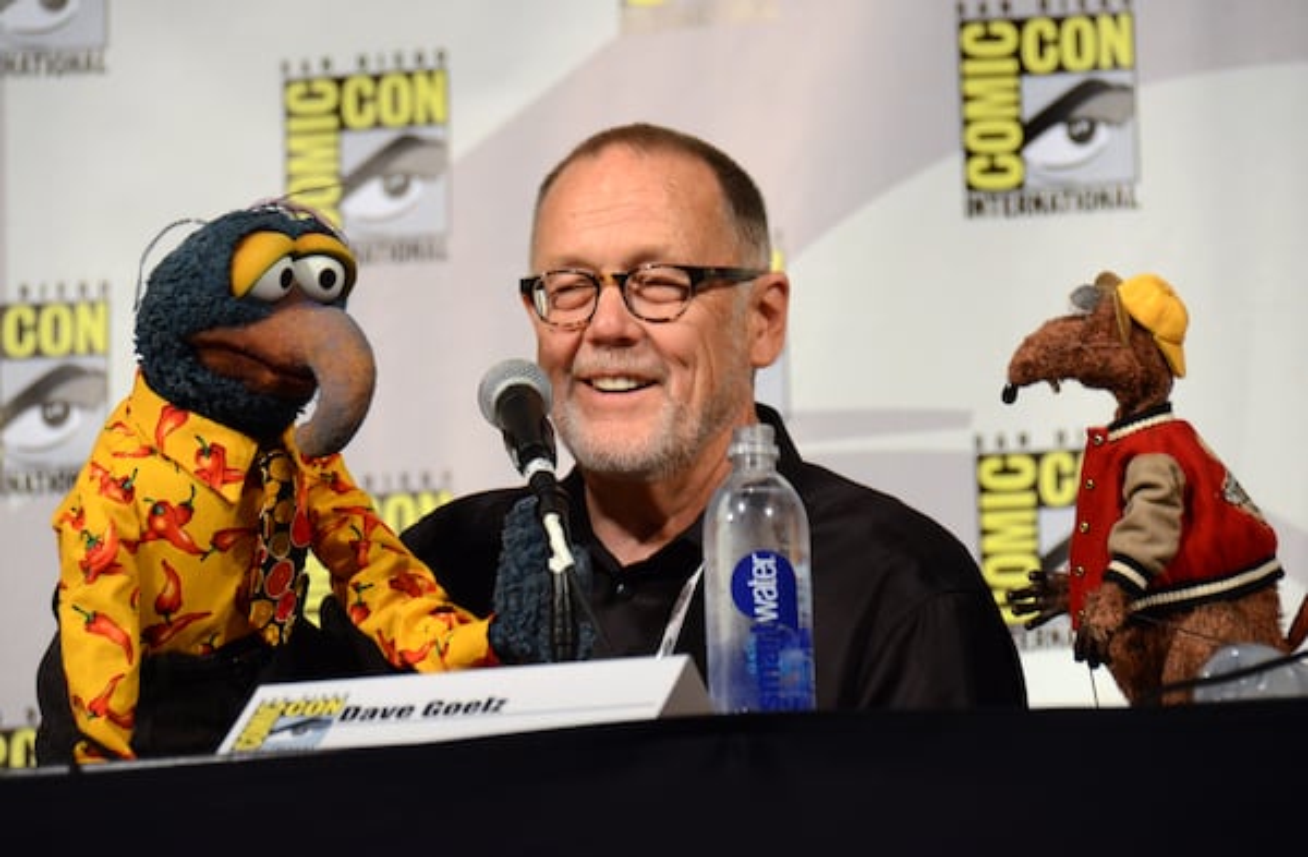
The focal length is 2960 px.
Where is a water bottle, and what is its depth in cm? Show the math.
Position in the image: (757, 585)
Edge pixels: (753, 426), (761, 709)
Apparent span = √((761 - 753)² + (709 - 426)²) = 283 px
Real span ≈ 16.4 cm
Depth = focal length · real span / apparent span = 2960 · 16.4 / 283 = 171.5 cm
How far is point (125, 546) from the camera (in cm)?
185.6
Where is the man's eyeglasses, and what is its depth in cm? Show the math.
Position in the image: (633, 286)
Edge pixels: (524, 293), (764, 273)
Apparent span = √((764 - 524)² + (293 - 273)²) = 241 px
Real span ≈ 17.5 cm
Depth = focal length · real span / apparent span = 2960 · 17.5 / 241 = 214.9 cm
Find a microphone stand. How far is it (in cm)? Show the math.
Position in the image: (556, 563)
Edge pixels: (541, 463), (567, 659)
Apparent span = √((567 - 541)² + (659 - 463)²) = 198 px
Real span ≈ 11.7 cm
Depth = focal length · real span / apparent span = 2960 · 11.7 / 198 = 174.9 cm
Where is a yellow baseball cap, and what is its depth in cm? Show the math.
Position in the image: (1158, 315)
Edge pixels: (1134, 278), (1184, 376)
Apparent span = √((1184 - 1134)² + (376 - 278)²) = 110 px
Real span ≈ 7.9 cm
Depth = focal length · real span / apparent span = 2960 · 7.9 / 110 = 212.6 cm
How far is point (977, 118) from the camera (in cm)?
272.9
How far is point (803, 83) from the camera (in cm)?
276.1
